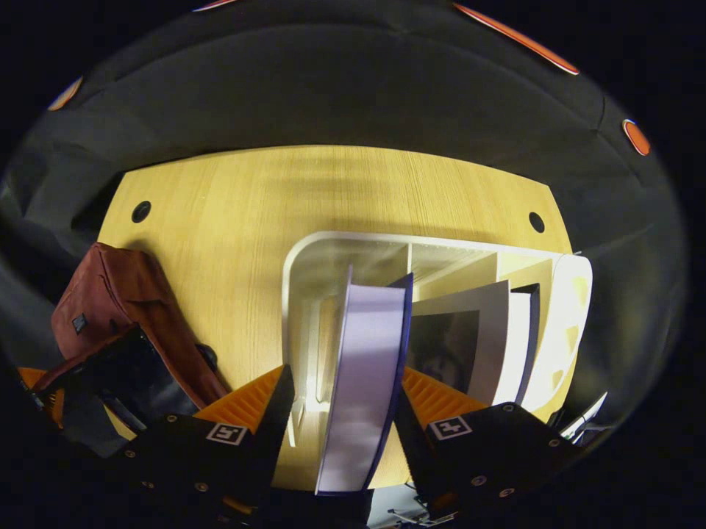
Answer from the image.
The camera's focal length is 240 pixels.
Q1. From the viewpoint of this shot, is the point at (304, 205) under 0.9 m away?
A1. yes

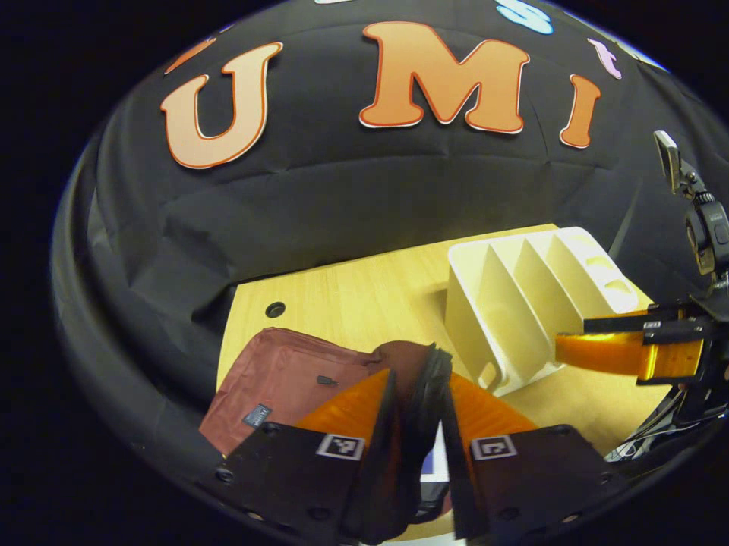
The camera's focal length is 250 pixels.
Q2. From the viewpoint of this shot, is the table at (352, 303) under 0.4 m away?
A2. no

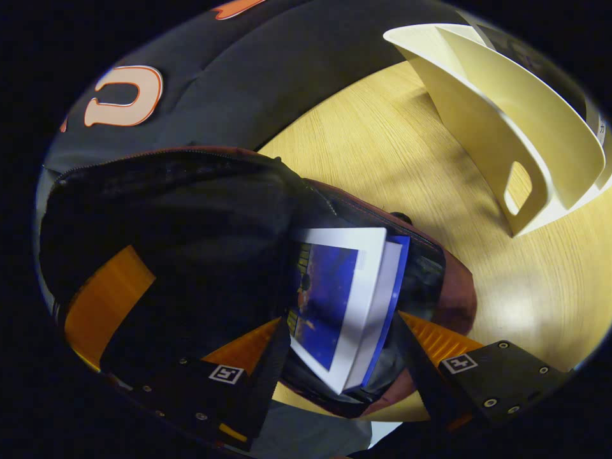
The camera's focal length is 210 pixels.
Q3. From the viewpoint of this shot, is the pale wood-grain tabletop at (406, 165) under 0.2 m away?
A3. no

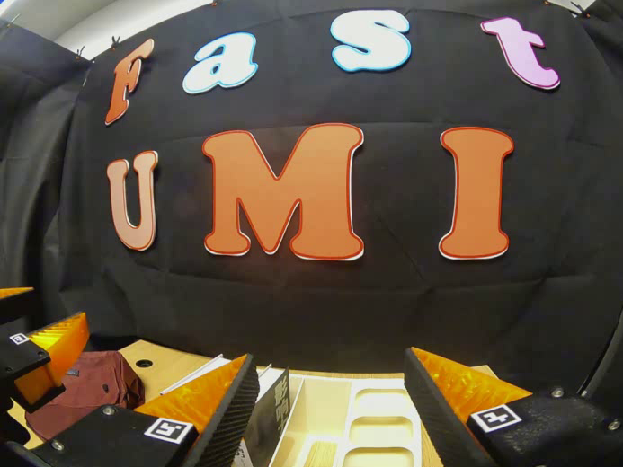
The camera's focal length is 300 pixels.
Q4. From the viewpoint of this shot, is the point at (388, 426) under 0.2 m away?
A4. no

